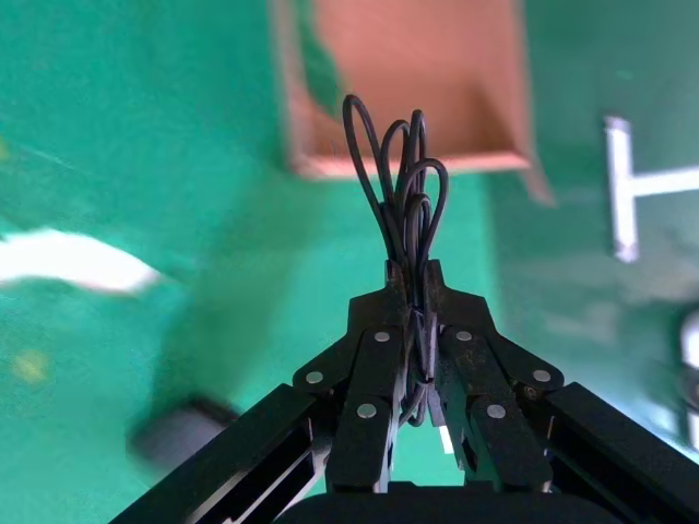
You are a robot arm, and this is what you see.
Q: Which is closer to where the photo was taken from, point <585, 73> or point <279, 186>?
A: point <279, 186>
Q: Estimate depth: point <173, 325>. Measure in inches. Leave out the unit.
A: 12.5
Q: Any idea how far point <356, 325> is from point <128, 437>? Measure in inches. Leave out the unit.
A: 9.9
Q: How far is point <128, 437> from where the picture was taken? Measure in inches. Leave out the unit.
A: 12.1
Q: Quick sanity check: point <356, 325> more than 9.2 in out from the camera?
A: No
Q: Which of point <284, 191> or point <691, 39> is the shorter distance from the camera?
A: point <284, 191>
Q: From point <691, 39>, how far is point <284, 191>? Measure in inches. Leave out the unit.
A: 24.2
